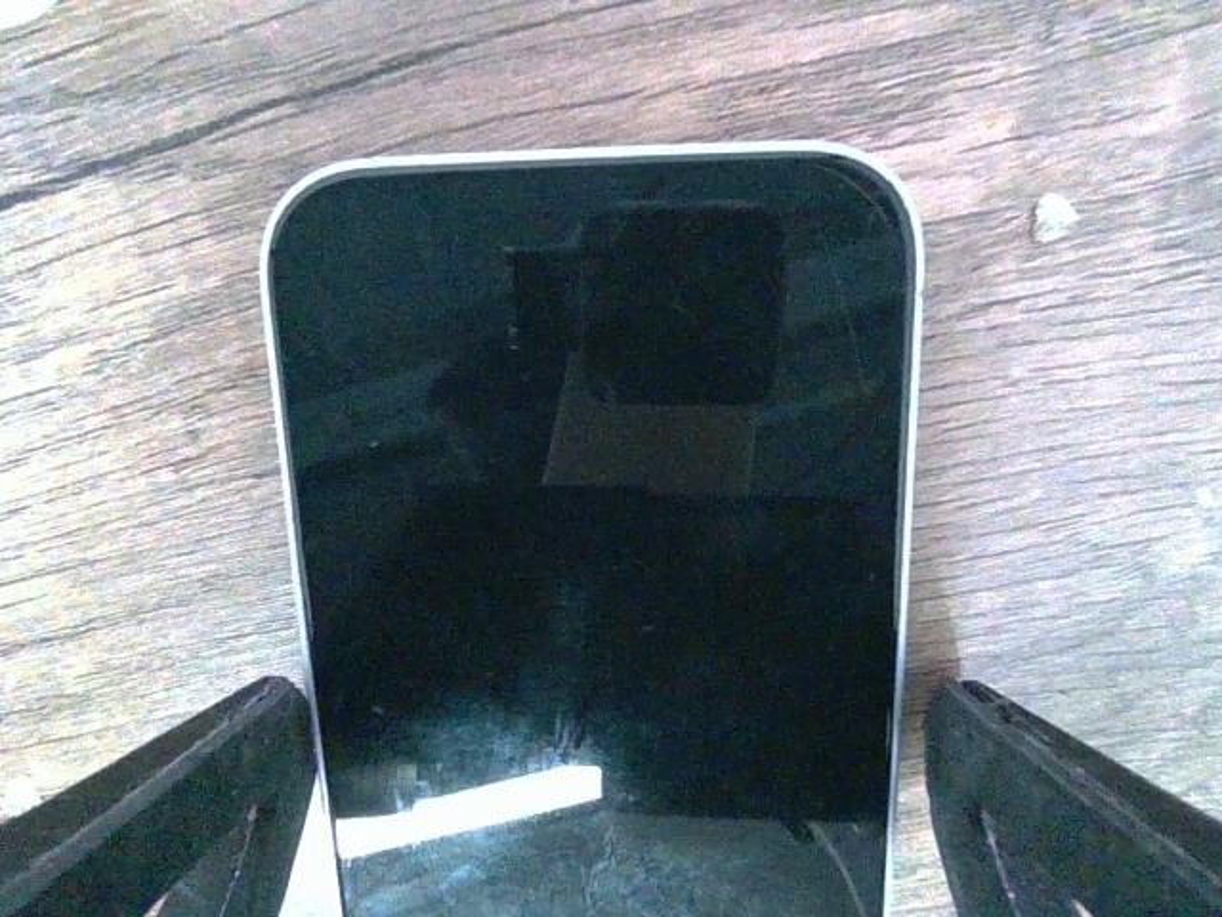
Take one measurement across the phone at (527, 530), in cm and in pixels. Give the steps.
True size ≈ 7.0 cm
Endpoints: (290, 532), (907, 528)
Size in pixels = √((907 − 290)² + (532 − 528)²) = 617 px
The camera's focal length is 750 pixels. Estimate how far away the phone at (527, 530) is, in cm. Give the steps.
Depth = focal length × true size ÷ size in pixels = 750 × 7.0 ÷ 617 = 8.5 cm
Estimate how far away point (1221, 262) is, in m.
0.08
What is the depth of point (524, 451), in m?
0.08
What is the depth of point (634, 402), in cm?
8.2
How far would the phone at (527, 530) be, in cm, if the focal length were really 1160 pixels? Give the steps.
Depth = focal length × true size ÷ size in pixels = 1160 × 7.0 ÷ 617 = 13.2 cm
